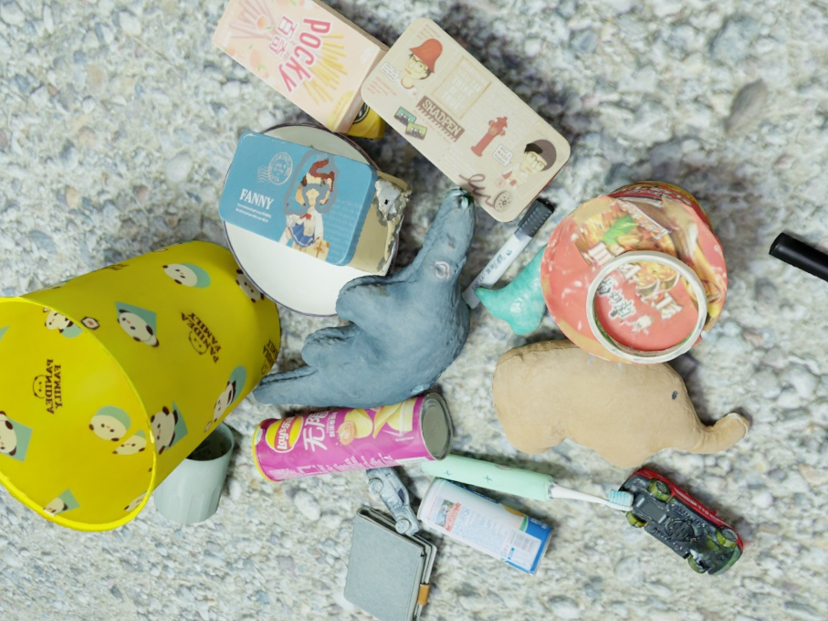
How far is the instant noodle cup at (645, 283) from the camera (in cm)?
67.5
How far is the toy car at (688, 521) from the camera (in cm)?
78.1
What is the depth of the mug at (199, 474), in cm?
100.0
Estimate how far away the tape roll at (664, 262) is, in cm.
62.3
